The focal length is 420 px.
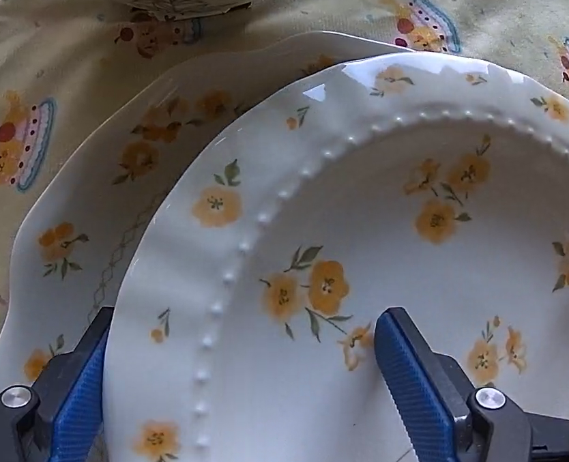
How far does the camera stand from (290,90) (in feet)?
0.37

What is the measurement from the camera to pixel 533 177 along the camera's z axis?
0.425 feet

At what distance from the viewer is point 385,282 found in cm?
13.0

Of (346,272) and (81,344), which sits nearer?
(81,344)

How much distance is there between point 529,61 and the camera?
0.607 feet

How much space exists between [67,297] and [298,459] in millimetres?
83

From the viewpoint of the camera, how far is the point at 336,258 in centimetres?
12.5

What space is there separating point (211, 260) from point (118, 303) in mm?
25

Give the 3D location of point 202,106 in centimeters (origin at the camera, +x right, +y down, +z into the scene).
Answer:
(-2.4, -3.7, 11.9)

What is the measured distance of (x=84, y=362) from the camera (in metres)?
0.09

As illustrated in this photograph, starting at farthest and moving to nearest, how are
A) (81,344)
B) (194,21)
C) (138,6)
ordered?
1. (194,21)
2. (138,6)
3. (81,344)

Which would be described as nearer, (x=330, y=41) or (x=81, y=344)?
(x=81, y=344)

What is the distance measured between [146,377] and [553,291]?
142mm

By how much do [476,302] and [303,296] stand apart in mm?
64

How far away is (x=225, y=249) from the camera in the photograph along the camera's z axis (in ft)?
0.33

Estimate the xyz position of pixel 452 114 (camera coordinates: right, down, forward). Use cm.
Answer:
(5.3, -3.5, 11.9)

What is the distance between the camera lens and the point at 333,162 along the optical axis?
112mm

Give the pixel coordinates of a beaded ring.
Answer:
(381,203)
